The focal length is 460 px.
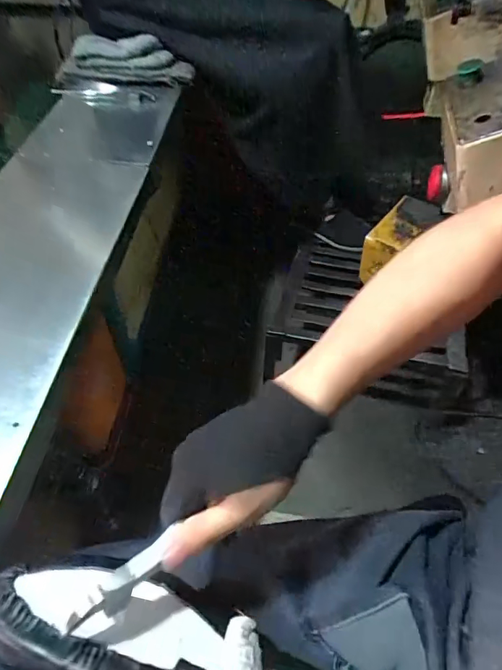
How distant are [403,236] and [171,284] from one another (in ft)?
1.911

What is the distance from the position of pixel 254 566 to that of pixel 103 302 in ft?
2.889

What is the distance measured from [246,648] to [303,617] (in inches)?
2.69

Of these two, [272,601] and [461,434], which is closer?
[272,601]

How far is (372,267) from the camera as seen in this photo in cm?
112.8

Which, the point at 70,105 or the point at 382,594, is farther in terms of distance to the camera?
the point at 70,105

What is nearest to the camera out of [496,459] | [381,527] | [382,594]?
[382,594]

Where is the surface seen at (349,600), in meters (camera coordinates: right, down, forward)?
(0.078, 0.209, 0.363)

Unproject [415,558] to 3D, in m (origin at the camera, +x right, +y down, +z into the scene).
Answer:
(0.138, 0.188, 0.388)

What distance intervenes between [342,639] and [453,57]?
3.777ft

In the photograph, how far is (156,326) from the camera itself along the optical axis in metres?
1.201

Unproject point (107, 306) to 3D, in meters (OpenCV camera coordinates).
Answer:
(-0.356, -0.071, 1.146)

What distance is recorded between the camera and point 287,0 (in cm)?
84.7

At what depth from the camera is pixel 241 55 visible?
103.8cm

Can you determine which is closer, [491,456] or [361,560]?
[361,560]

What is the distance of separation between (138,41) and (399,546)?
3.071ft

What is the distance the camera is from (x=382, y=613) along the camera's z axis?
352 millimetres

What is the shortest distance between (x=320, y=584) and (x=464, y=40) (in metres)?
1.096

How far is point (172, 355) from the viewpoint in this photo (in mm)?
1228

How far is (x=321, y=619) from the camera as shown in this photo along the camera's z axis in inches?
14.06

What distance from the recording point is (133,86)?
0.905 metres

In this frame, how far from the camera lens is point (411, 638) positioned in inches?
13.48

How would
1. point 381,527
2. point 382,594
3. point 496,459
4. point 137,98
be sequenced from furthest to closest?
point 496,459
point 137,98
point 381,527
point 382,594
